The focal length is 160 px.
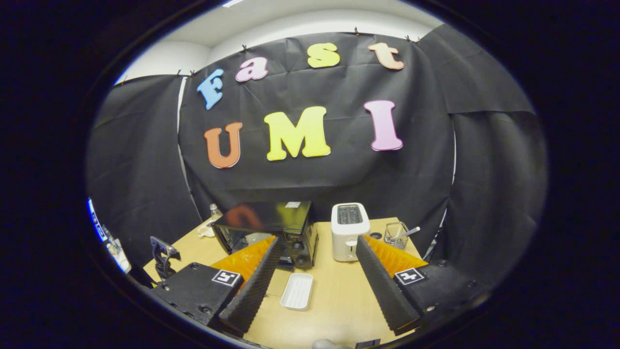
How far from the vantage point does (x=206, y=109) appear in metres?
0.808

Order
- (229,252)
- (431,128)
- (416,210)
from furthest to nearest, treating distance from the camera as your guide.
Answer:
(416,210), (431,128), (229,252)

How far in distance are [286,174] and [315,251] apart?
1.596ft

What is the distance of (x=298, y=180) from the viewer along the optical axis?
2.698ft

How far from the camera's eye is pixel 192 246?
1.795 feet

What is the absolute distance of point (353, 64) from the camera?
2.084 feet

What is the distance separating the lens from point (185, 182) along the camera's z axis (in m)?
0.930

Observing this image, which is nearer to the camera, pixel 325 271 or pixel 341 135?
pixel 325 271

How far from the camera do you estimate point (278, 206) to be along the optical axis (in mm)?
565

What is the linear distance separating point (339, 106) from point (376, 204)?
61.8cm

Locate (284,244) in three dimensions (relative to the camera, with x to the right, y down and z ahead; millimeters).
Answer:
(-79, 215, 402)

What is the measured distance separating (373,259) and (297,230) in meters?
0.327

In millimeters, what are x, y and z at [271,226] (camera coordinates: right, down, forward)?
(-118, 160, 425)

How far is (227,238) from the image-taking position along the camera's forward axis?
479 millimetres

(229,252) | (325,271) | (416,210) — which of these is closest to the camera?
(325,271)

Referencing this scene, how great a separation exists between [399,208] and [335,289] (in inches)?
24.39

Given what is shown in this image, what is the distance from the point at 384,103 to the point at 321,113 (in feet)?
1.123

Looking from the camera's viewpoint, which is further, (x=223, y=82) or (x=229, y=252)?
(x=223, y=82)

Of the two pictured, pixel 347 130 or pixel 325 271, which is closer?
pixel 325 271

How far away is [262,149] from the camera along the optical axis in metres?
0.825

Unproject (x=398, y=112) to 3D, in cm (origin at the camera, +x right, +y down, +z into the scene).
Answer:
(44.5, -38.5, 64.8)

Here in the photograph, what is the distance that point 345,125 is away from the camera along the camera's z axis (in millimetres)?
731

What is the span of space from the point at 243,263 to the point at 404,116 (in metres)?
0.883
